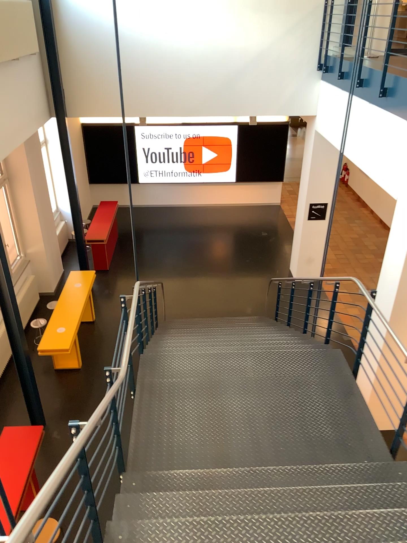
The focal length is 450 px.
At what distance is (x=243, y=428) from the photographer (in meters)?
3.88

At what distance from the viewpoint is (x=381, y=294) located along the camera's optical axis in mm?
3717

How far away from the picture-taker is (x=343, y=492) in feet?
9.98

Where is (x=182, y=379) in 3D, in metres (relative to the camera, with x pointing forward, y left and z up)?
(4.43, 0.20, -1.12)

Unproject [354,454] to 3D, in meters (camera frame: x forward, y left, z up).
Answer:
(3.61, -1.21, -1.51)

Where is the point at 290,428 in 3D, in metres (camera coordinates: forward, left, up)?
(3.89, -0.76, -1.41)

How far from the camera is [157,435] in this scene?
381 centimetres

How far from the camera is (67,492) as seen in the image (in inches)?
80.6

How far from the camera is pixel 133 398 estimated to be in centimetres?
419

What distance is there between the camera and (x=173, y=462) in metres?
3.53

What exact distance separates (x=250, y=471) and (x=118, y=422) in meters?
1.04

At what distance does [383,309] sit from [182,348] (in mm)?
2169

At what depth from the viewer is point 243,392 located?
428 centimetres

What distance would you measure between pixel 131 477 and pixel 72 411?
1.14 metres

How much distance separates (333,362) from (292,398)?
0.71 metres

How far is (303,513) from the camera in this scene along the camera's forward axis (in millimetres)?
2770
